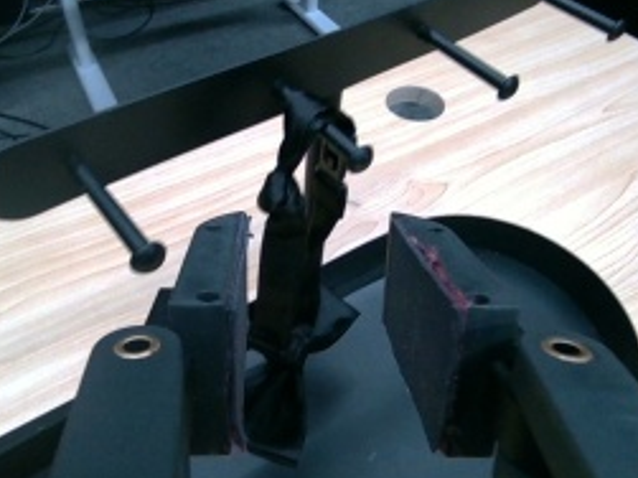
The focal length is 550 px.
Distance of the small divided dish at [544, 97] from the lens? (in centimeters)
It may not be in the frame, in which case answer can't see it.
can't see it
At which pixel can you see a small black strap, and how far away, in centimeters? It may not be in the frame, in which case answer can't see it.
[293, 268], 19.5 centimeters
Give me the depth of the black rack at [260, 115]. (in centimeters)
It may not be in the frame, in which case answer can't see it.
Roughly 17.4 centimeters
